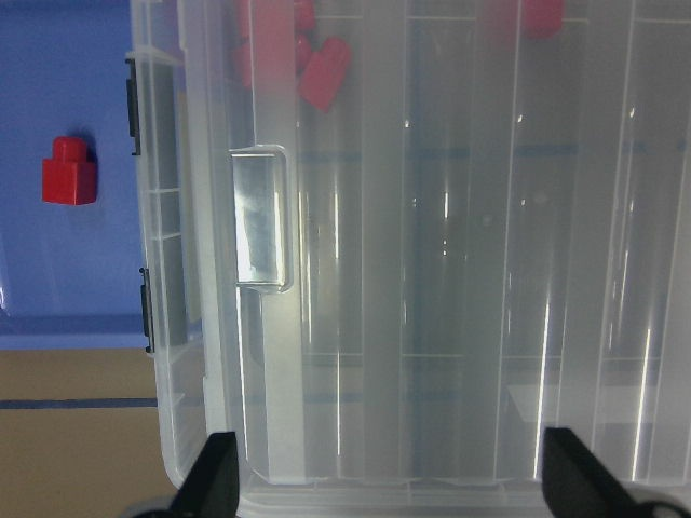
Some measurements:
Would moving the gripper 51 centimetres in its pointing direction leave it still before the red block at [68, 172]?
Answer:
No
how far sideways is the red block at [68, 172] from the tool tip
Roughly is fine.
Answer:
25 centimetres left
